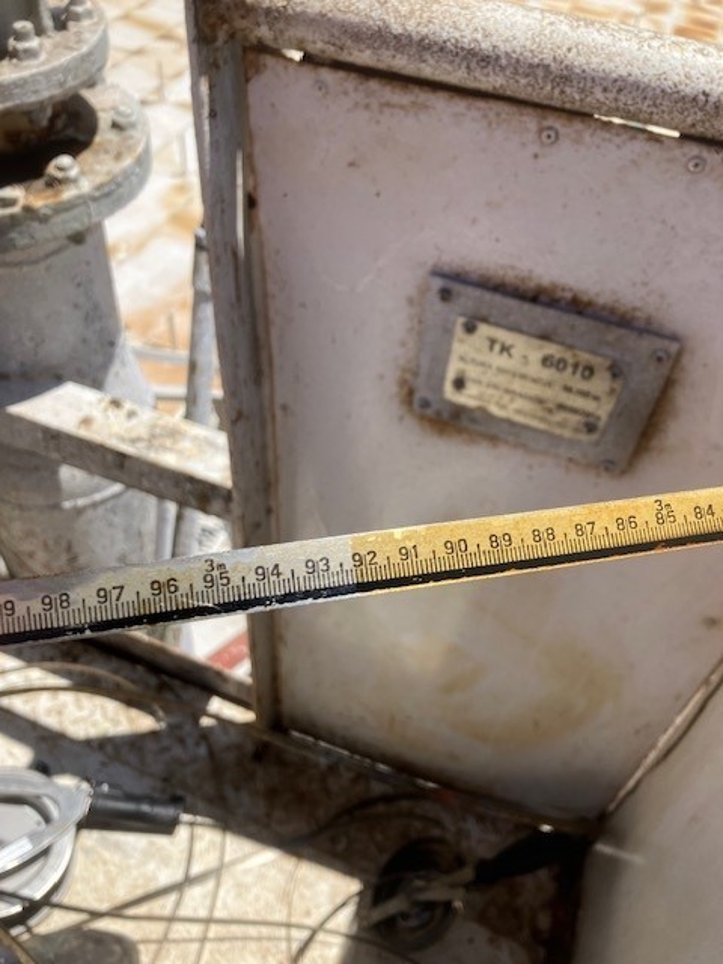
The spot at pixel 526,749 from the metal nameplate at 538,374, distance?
35 cm.
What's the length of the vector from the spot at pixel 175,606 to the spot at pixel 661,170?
34 cm.
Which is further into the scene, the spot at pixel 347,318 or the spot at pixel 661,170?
The spot at pixel 347,318.
